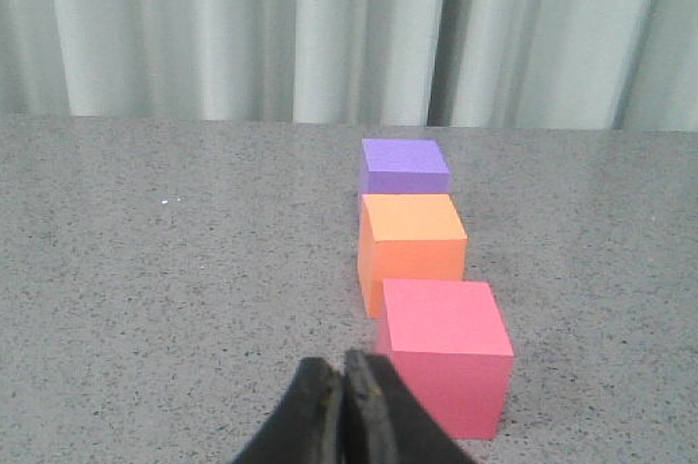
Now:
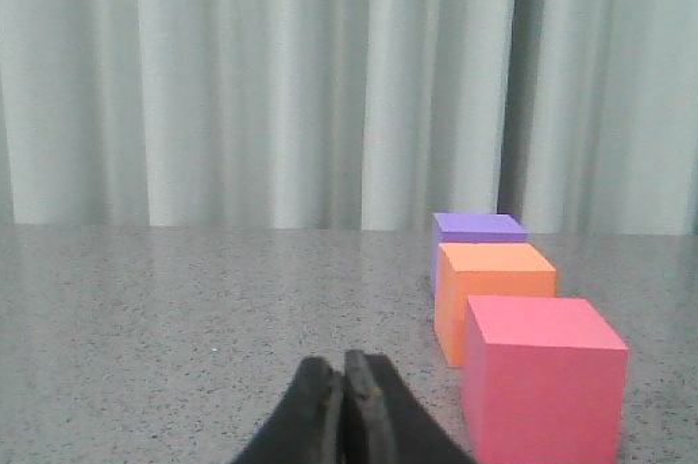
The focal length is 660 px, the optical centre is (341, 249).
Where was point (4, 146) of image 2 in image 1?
out of view
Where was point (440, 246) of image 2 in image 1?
[365, 196]
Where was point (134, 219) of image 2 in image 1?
[53, 105]
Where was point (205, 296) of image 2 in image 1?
[136, 223]
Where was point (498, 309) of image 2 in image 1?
[408, 300]
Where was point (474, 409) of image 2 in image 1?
hidden
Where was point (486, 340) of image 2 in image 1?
[393, 346]
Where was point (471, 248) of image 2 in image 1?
[393, 203]
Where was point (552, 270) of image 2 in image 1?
[464, 237]
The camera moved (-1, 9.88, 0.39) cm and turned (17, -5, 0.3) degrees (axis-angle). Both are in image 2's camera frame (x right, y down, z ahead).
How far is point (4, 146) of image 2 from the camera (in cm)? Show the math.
In image 1: out of view, so can't triangulate
Estimated depth ≈ 70.3 cm
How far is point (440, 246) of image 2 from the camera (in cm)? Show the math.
In image 1: (365, 196)
Lens distortion: small
With the camera's turn undone = (365, 196) rotated by (-17, 5, -0.3) degrees = (425, 394)
Disparity in y = 394 - 246 = 148 px
Pixels from centre = 394 - 249 = 145 px
Depth = (focal length × move down - pixels from centre × move ahead) / disparity = (660 × 9.88 - 145 × 0.39) / 148 = (6520.8 - 56.55) / 148 = 6464.25 / 148 = 43.7 cm
